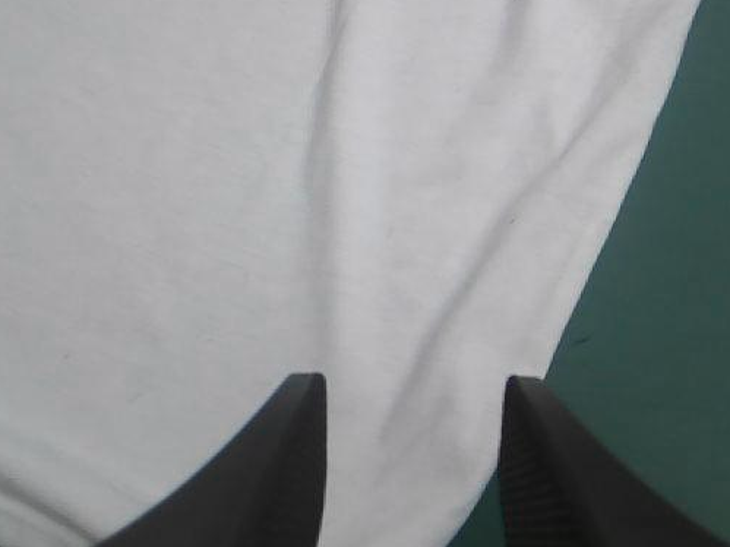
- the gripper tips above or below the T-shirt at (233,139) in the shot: below
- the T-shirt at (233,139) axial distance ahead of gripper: 8 inches
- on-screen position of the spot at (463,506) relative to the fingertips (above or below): below
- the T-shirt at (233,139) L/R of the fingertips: left
